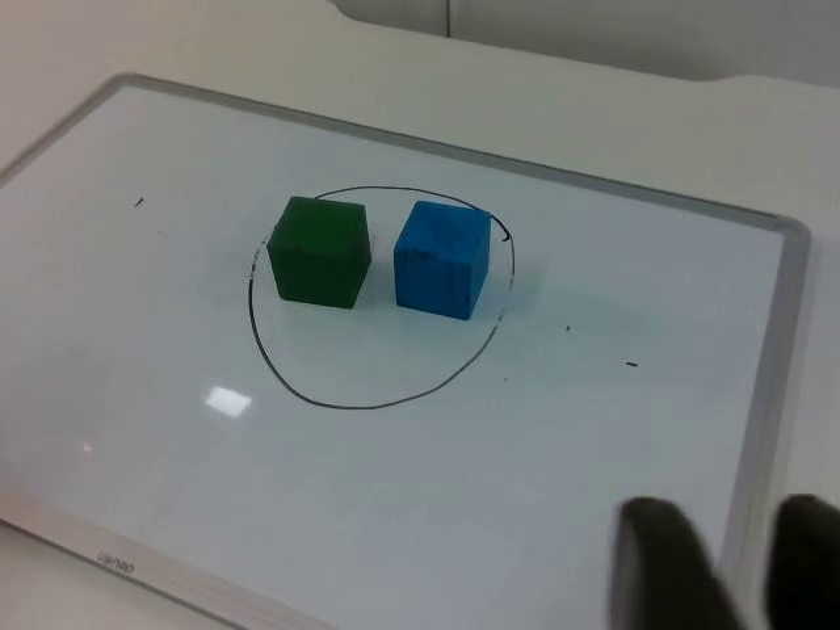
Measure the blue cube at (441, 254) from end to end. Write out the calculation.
Actual span ~ 6.8 cm
Edges: (430, 312), (450, 207)
Span in pixels = sqrt((450 - 430)**2 + (312 - 207)**2) = 107 px
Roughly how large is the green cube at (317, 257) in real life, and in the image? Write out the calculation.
Actual span ~ 6.7 cm
Edges: (312, 303), (325, 200)
Span in pixels = sqrt((325 - 312)**2 + (303 - 200)**2) = 104 px
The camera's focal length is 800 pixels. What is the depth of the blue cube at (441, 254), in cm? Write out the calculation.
Distance = focal length * actual span / span in pixels = 800 * 6.8 / 107 = 50.8 cm
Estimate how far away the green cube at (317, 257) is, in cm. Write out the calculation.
Distance = focal length * actual span / span in pixels = 800 * 6.7 / 104 = 51.5 cm
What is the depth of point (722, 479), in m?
0.428
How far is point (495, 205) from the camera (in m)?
0.588
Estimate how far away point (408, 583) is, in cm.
39.7
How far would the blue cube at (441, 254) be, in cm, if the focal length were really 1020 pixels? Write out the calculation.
Distance = focal length * actual span / span in pixels = 1020 * 6.8 / 107 = 64.8 cm
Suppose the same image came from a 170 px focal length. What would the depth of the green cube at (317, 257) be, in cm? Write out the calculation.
Distance = focal length * actual span / span in pixels = 170 * 6.7 / 104 = 11.0 cm
